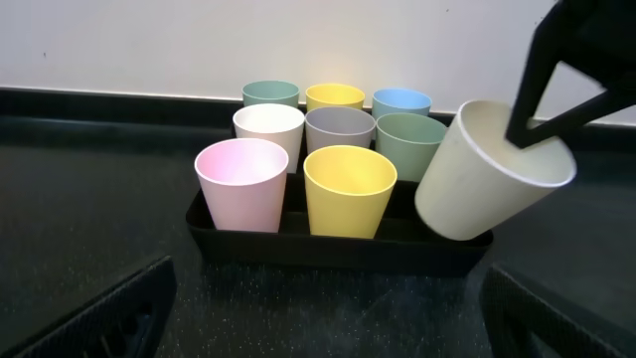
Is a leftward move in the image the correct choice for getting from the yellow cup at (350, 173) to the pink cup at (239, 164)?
yes
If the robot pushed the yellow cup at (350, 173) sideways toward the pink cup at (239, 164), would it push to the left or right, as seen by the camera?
left
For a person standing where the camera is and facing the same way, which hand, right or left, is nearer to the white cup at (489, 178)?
right
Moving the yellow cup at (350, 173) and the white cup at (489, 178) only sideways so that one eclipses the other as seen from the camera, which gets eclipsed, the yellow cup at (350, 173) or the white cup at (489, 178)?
the yellow cup
